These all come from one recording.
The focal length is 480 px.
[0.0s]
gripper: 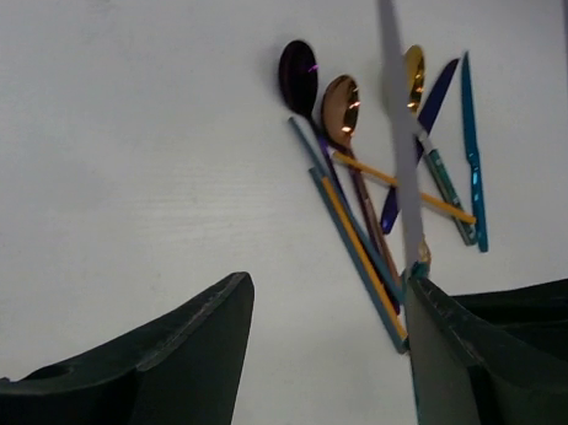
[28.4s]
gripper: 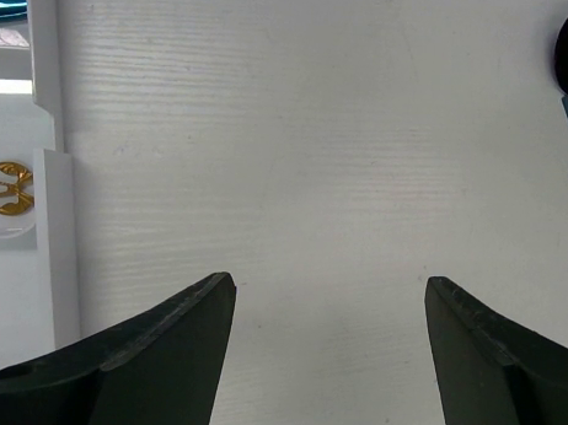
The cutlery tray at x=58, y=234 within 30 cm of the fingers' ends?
yes

